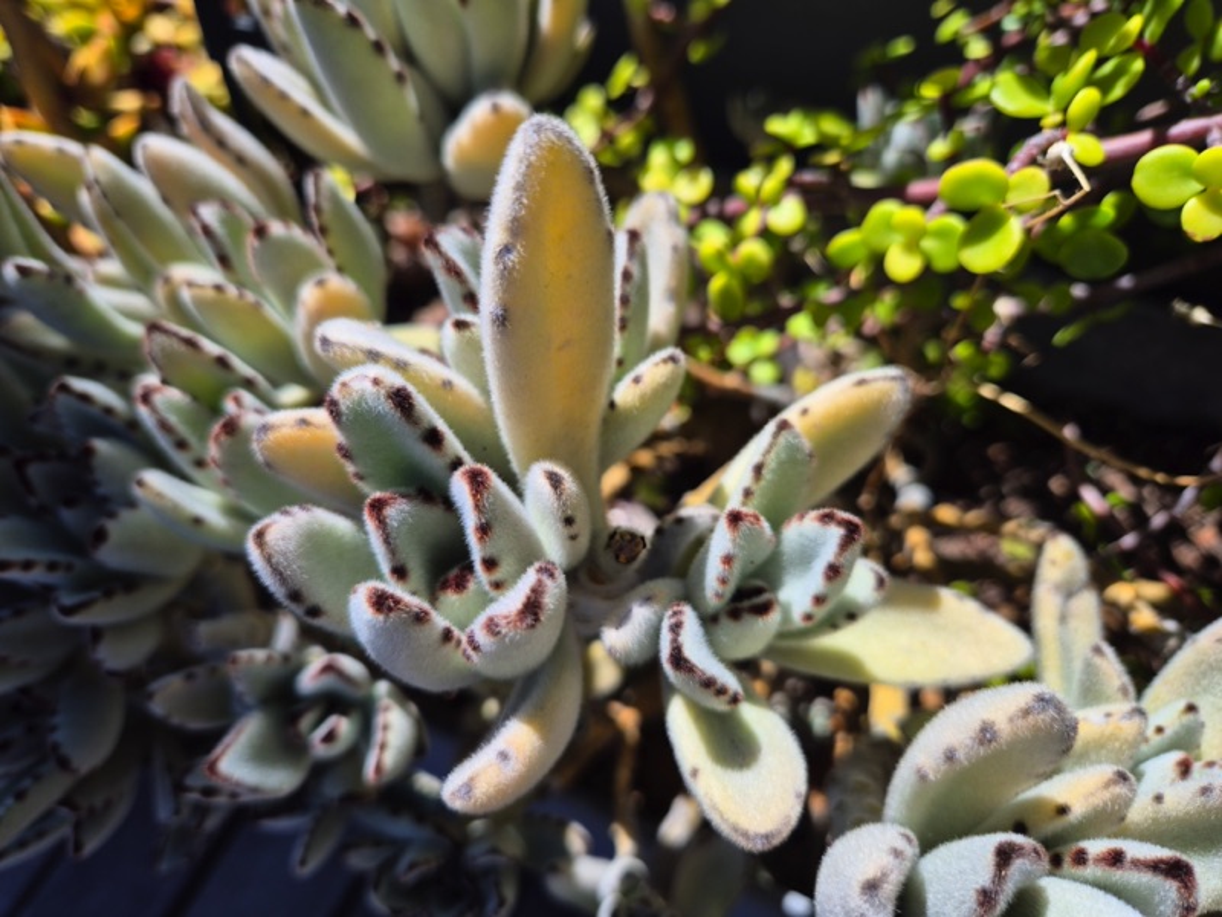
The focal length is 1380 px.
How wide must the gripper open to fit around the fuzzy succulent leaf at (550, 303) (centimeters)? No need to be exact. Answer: approximately 2 centimeters
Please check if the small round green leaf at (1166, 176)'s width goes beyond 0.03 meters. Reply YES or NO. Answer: NO
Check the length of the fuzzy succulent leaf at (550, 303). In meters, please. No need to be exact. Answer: approximately 0.06 meters
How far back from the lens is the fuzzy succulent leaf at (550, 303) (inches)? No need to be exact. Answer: approximately 8 inches
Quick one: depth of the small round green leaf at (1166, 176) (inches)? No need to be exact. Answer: approximately 9 inches
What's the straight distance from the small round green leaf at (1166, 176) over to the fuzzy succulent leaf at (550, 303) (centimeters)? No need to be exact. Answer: approximately 11 centimeters
